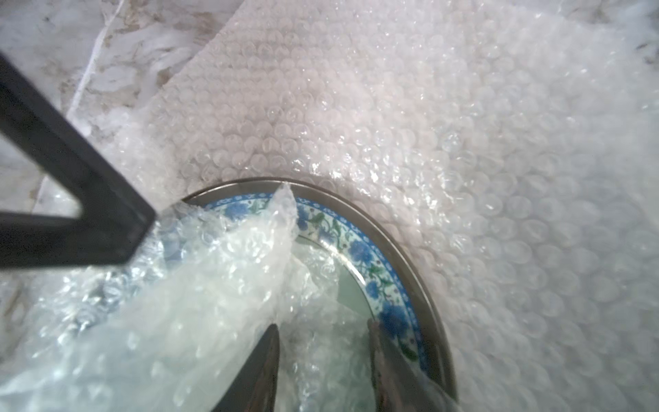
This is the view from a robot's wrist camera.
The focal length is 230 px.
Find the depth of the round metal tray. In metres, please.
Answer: About 0.090 m.
